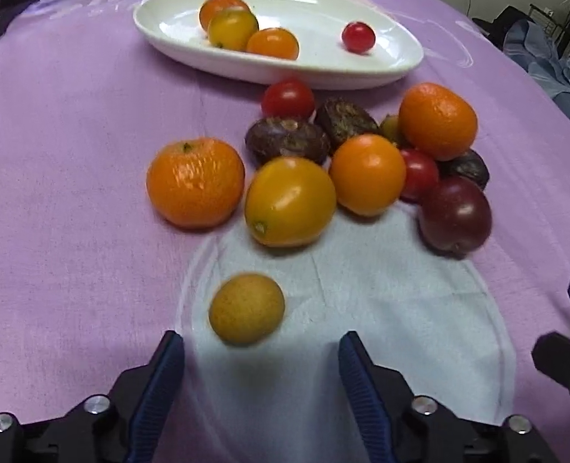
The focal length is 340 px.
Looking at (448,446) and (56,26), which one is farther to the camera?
(56,26)

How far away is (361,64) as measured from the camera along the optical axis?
0.875 ft

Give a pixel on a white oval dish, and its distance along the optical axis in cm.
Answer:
(378, 73), 20.0 cm

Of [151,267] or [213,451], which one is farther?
[151,267]

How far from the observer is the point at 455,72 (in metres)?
0.313

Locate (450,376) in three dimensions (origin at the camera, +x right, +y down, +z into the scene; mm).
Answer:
(74, 62, 127)

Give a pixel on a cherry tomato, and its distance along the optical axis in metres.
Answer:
(358, 37), 0.265 metres

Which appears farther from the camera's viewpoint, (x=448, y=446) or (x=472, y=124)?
(x=472, y=124)

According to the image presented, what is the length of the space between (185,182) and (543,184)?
28.4 centimetres

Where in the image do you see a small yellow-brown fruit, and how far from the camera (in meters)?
(247, 309), 0.112 meters

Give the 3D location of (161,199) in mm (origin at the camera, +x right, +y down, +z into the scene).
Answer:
(-50, -14, 133)

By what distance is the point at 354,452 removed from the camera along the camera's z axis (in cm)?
10.4

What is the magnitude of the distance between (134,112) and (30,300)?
0.130 m

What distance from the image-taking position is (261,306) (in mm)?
114

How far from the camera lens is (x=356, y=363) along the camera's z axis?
3.92 inches

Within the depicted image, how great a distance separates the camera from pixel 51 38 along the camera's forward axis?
250 mm

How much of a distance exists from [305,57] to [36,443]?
11.47 inches

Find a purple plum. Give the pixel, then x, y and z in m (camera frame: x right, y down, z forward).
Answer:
(455,217), at (0.080, -0.007, 0.146)

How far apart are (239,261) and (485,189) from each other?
17.8 cm

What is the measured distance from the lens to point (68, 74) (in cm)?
21.1

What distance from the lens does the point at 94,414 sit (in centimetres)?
6.2
